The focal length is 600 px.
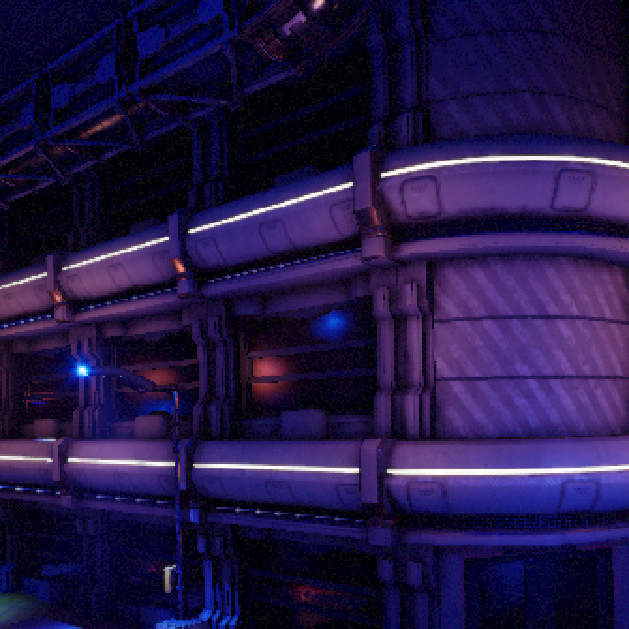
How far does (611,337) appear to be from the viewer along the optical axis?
9943mm

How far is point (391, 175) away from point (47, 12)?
24.8ft

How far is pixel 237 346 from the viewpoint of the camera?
44.4 feet

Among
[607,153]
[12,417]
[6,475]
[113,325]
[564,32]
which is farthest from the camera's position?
[12,417]

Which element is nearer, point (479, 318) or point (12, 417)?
point (479, 318)

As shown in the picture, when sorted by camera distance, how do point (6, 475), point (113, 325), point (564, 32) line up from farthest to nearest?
point (6, 475), point (113, 325), point (564, 32)

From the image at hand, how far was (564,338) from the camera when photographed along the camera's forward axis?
9.58 metres

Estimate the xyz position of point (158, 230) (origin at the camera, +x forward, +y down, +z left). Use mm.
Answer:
(14028, -1628, 3167)

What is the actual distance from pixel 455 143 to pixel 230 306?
6.12 meters

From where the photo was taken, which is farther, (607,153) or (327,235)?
(327,235)

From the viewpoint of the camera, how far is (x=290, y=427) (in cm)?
1197

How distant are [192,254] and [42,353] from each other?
28.3 feet

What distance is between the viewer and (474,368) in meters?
9.73

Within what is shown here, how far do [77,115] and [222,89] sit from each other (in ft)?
12.8

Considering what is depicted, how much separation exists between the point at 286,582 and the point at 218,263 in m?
6.69

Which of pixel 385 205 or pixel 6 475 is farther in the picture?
pixel 6 475

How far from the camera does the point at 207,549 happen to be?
13.0 metres

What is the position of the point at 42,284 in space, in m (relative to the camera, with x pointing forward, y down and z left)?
(17.02, -0.54, 6.73)

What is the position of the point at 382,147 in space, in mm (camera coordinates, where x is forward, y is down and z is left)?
(10231, -2583, -1158)

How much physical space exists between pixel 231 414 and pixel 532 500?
274 inches

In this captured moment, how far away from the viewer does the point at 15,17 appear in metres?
13.5

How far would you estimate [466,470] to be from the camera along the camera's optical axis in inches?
339

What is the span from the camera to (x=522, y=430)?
932cm
